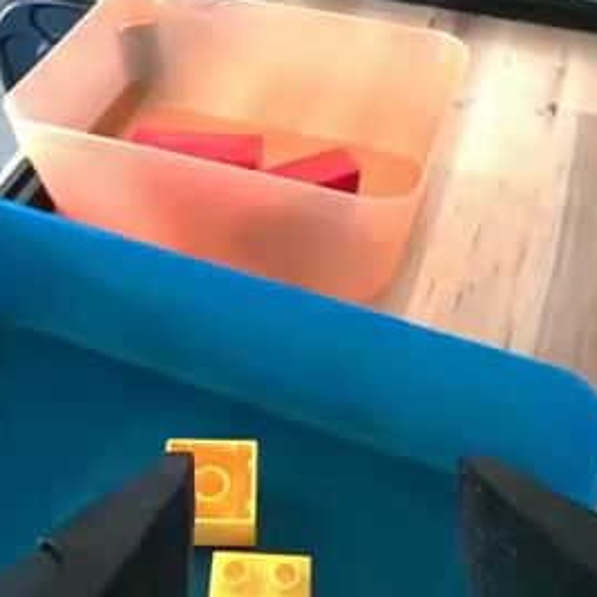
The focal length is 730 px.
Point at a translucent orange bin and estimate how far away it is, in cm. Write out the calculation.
Location: (184, 59)
Edge pixels: (38, 65), (427, 176)
Apparent size = √((427 - 38)² + (176 - 65)²) = 405 px
Physical size ≈ 19.8 cm
Distance = focal length × physical size / apparent size = 730 × 19.8 / 405 = 35.7 cm
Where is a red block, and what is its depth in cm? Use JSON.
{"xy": [327, 168], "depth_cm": 33.4}
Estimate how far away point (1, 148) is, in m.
1.720
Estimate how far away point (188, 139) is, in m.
0.351
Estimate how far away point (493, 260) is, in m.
0.341
